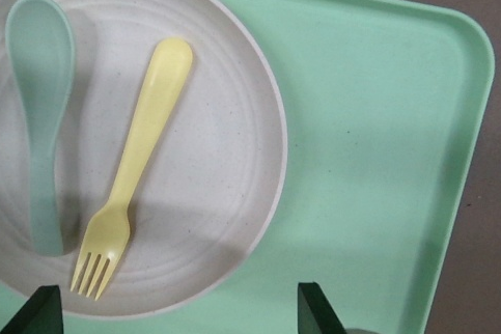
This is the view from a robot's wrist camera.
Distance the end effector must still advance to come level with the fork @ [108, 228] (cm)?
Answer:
7.5 centimeters
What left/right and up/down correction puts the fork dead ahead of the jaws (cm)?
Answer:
left 4.7 centimeters, then up 0.1 centimeters
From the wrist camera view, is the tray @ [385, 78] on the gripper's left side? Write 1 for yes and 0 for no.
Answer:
0
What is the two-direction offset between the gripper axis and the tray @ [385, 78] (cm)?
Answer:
right 11.8 centimeters, then up 9.0 centimeters
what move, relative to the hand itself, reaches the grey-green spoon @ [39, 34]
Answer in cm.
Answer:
left 7.7 centimeters, then up 11.2 centimeters, then forward 6.2 centimeters
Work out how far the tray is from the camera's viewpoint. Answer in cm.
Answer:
23.8 centimeters
